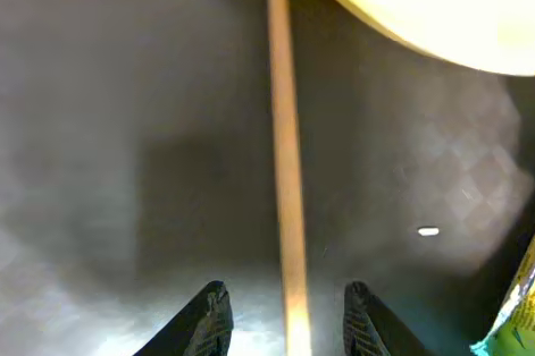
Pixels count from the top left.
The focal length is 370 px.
**Question:** How far are you from the wooden chopstick @ 284,162? Measure from the fingertips. Report lengths in centimetres. Round it.
**Answer:** 4 cm, roughly.

